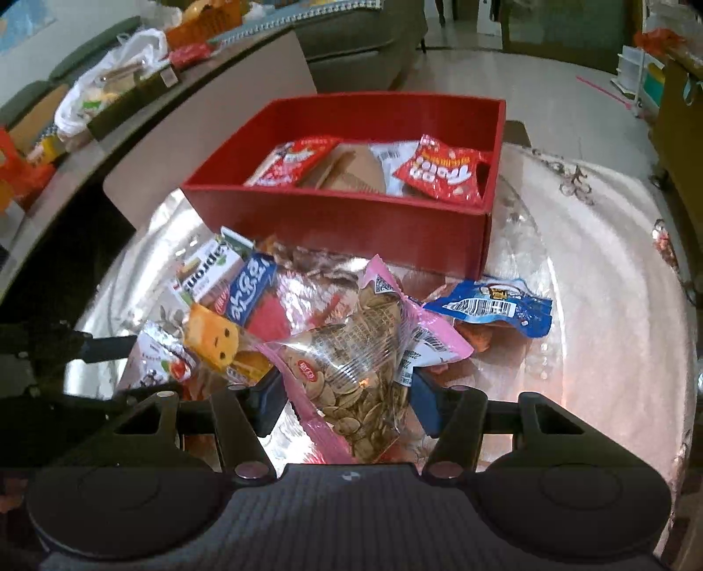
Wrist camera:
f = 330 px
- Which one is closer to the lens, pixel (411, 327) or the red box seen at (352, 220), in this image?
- Pixel (411, 327)
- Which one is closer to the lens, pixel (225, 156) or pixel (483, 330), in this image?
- Pixel (483, 330)
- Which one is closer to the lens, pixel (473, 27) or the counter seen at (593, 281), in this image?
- The counter seen at (593, 281)
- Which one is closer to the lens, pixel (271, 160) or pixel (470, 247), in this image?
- Pixel (470, 247)
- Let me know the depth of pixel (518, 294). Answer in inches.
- Around 8.0 inches
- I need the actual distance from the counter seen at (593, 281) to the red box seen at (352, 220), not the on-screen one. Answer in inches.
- Around 7.7 inches
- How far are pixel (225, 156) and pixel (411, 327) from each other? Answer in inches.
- Around 11.7 inches
